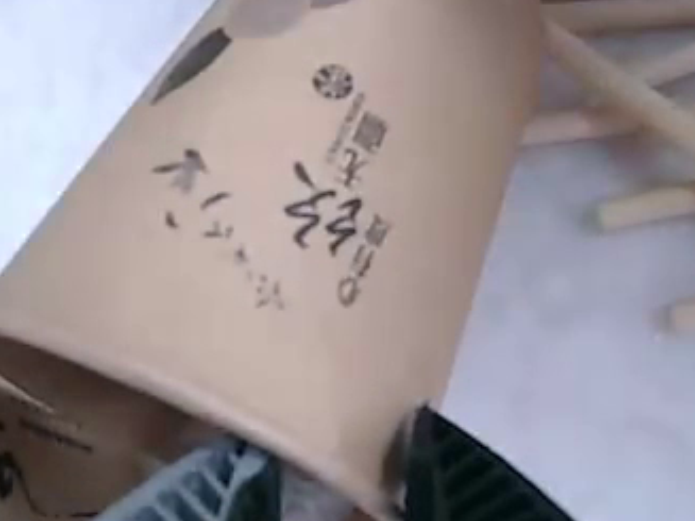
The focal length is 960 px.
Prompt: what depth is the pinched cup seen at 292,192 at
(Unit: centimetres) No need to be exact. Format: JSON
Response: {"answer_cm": 12}

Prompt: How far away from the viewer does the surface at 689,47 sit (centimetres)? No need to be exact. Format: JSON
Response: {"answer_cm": 16}

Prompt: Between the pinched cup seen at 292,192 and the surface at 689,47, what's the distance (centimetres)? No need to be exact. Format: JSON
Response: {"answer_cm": 8}

